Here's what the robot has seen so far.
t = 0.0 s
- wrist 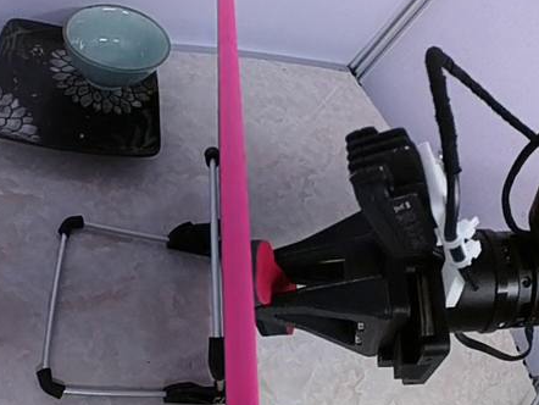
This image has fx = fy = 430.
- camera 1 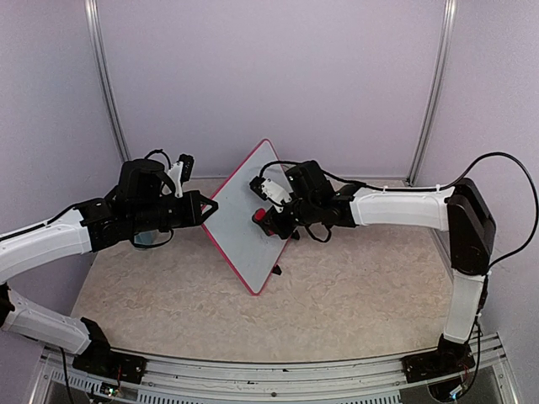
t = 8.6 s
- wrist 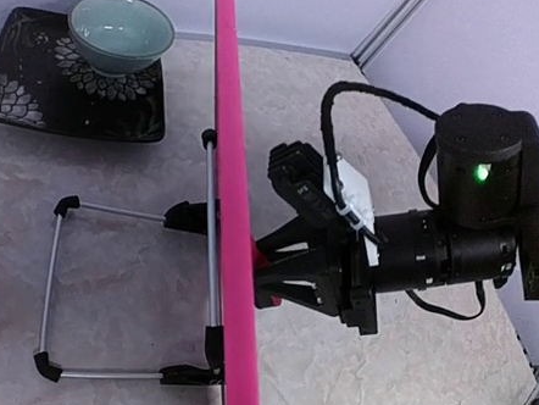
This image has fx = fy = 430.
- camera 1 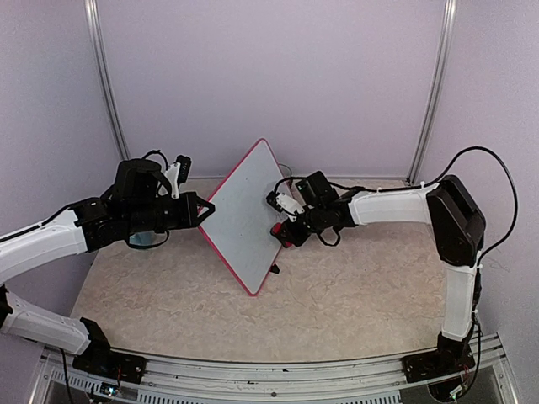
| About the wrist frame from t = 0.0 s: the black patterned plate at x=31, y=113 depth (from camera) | 15.0 inches |
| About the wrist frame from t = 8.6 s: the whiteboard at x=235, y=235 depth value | 3.7 inches |
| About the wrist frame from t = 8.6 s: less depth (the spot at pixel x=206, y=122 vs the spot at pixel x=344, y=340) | the spot at pixel x=344, y=340 |
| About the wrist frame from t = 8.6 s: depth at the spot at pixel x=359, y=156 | 25.3 inches |
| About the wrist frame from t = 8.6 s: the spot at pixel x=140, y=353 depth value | 12.7 inches |
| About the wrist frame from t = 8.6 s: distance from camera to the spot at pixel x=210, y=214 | 15.8 inches |
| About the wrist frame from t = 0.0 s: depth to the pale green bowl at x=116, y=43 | 17.9 inches |
